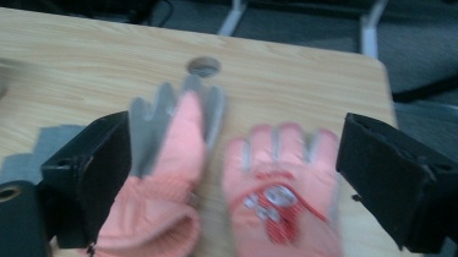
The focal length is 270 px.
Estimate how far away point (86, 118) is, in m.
0.338
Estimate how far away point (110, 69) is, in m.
0.402
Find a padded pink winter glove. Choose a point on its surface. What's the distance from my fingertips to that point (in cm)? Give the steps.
Where the fingertips would meet: at (228, 130), depth ≈ 11.2 cm
Padded pink winter glove: at (281, 176), depth ≈ 22.0 cm
Forward = object depth − fingertip depth = 22.0 − 11.2 = 10.8 cm
Right of the fingertips ≈ 5.2 cm
Down from the fingertips ≈ 4.5 cm
Distance = √(forward² + right² + down²) = √(10.8² + 5.2² + 4.5²) = 12.8 cm
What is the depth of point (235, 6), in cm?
160.6
